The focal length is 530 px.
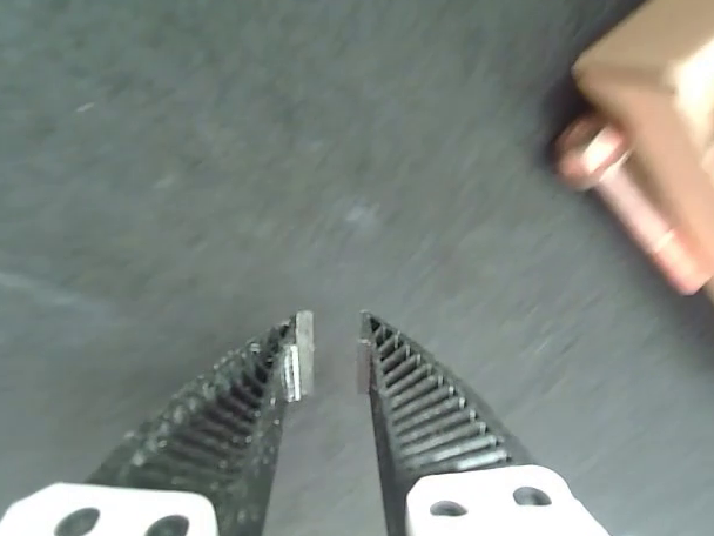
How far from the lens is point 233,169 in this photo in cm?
12.6

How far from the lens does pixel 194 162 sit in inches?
4.90

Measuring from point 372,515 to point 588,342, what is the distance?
3.42 inches

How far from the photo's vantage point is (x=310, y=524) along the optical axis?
172 mm

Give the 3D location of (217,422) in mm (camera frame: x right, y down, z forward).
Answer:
(-25, 27, 95)

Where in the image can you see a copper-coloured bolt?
[628, 201]

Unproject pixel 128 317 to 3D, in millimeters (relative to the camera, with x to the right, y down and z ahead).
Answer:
(-59, 13, 139)

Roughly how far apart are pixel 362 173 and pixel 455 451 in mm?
68

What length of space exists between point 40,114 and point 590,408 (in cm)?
16.9

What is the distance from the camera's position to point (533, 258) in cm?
14.4

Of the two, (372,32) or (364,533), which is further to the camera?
(364,533)

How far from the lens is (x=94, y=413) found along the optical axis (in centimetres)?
15.0

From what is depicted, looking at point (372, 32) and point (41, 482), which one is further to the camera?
point (41, 482)

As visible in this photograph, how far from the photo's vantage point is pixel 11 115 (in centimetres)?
11.8

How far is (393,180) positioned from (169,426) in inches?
2.90

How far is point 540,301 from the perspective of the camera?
150mm

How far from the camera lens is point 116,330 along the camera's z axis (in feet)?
0.461
